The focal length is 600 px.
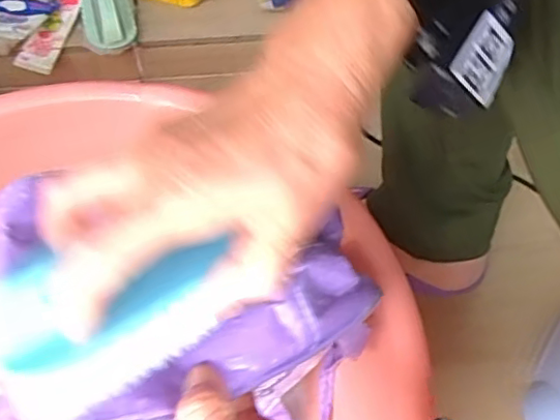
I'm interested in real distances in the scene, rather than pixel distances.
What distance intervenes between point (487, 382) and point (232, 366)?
0.366 meters

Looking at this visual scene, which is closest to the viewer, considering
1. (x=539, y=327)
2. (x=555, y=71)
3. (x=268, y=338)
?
(x=268, y=338)

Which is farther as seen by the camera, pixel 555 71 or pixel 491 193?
pixel 491 193

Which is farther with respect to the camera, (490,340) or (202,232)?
(490,340)

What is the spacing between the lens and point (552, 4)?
13.85 inches

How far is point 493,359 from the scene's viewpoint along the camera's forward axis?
1.950 feet

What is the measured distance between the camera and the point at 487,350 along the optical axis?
599 mm

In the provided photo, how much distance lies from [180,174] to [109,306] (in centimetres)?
5.8

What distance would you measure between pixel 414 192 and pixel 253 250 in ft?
0.932

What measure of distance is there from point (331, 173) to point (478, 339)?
0.418 metres

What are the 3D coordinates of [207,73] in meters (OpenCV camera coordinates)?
(-0.095, -0.178, 0.778)

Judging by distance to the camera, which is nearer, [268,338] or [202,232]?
[202,232]

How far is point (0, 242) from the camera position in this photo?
289 mm

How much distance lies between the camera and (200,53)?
0.747m

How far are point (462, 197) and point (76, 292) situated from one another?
377mm

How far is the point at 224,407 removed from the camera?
0.268 meters

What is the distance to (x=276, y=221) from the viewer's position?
0.799ft

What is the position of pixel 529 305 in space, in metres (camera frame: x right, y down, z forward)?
(0.237, 0.090, 0.609)

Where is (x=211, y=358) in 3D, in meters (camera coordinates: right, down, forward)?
(-0.034, 0.072, 0.298)

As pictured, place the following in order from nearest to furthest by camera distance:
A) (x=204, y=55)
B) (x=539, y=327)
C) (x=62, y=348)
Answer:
(x=62, y=348) → (x=539, y=327) → (x=204, y=55)

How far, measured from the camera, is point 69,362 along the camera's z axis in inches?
9.06

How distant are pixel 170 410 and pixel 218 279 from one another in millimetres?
70

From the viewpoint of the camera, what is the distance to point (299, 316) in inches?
12.59
